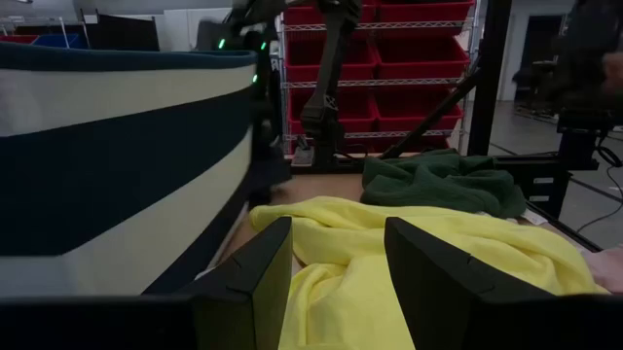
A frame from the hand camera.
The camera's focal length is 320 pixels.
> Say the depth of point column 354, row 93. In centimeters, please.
208.1
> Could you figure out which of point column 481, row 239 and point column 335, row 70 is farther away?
point column 335, row 70
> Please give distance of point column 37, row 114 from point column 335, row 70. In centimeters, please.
62.7
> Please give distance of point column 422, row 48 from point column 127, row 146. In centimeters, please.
217.3
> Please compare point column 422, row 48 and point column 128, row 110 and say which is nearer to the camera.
point column 128, row 110
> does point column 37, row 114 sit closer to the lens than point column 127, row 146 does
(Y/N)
Y.
